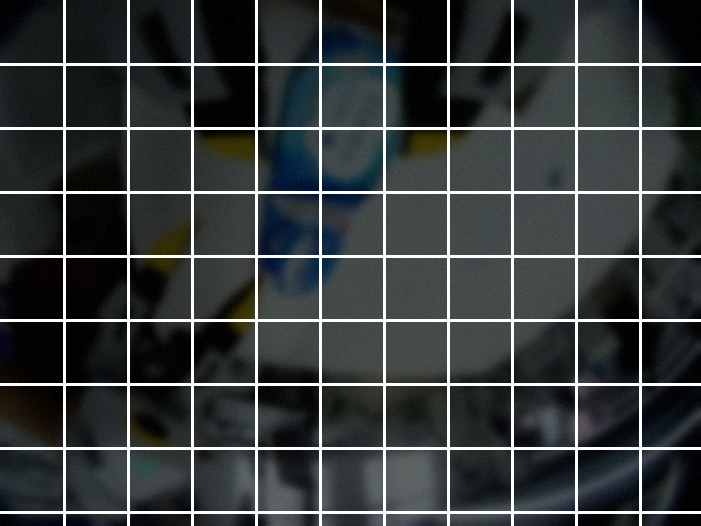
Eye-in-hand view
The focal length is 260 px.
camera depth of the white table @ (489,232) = 37.4 cm
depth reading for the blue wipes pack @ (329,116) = 20.6 cm
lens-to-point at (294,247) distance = 28.9 cm
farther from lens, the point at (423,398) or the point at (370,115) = the point at (423,398)
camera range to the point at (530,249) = 41.4 cm
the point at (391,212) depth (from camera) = 33.4 cm
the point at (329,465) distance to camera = 340.5 cm
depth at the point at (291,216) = 28.0 cm
